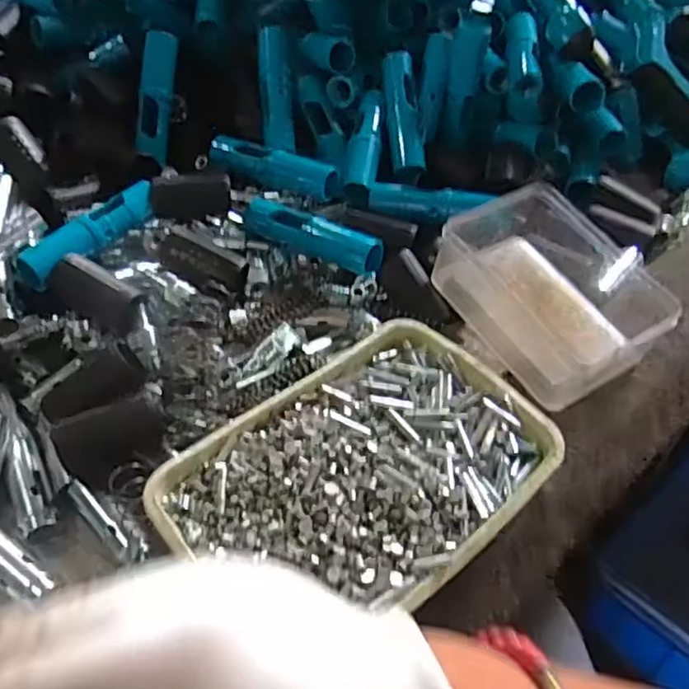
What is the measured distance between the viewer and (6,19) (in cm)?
60.9

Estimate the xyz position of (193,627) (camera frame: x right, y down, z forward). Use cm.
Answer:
(-3.9, 7.3, 16.8)

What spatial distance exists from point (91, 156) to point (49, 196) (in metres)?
0.066

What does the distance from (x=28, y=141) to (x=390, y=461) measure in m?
0.407

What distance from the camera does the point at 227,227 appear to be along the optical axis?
552mm

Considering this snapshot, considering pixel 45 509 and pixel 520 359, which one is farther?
pixel 520 359

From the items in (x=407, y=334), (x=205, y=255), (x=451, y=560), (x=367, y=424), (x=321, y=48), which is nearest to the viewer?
(x=451, y=560)

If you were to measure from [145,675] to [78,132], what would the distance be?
0.533 meters

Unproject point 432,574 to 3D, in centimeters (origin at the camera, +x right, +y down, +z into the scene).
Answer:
(4.3, 11.3, 31.9)

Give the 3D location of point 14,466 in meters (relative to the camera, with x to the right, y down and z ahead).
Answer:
(-0.207, 0.076, 0.409)

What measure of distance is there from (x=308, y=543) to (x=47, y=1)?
597 mm

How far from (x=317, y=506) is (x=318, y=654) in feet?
0.538

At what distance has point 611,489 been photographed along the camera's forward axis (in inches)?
16.68

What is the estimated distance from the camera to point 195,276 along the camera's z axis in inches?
18.66

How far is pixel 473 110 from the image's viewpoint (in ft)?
2.040

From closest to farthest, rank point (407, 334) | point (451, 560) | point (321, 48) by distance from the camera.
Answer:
point (451, 560) < point (407, 334) < point (321, 48)

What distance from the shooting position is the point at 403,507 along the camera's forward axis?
0.335m

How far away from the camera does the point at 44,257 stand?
0.464 metres

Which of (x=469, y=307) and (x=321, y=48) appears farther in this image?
(x=321, y=48)

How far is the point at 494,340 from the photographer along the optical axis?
0.468 metres

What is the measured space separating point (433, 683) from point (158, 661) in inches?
2.84

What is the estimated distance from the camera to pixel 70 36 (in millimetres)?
633

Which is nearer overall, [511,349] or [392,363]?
[392,363]
